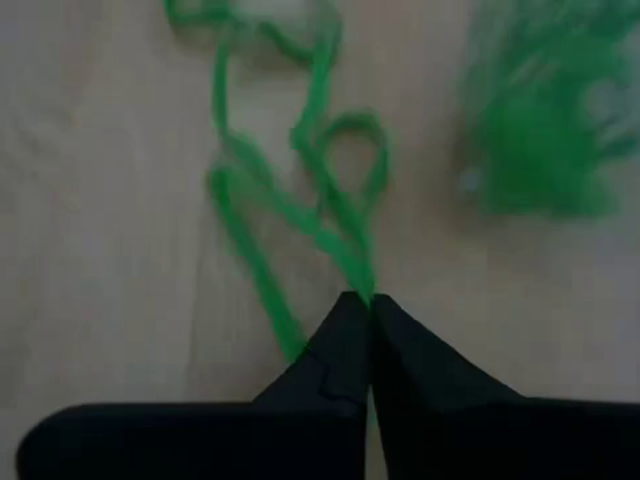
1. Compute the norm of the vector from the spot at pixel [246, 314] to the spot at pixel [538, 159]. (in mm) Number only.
105
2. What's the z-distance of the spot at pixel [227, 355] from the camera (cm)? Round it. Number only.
12
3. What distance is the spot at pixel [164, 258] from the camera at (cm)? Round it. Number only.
13
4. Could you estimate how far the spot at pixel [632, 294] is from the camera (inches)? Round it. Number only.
5
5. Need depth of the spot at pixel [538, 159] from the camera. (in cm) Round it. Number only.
14
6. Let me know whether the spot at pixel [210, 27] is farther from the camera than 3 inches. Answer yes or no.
Yes
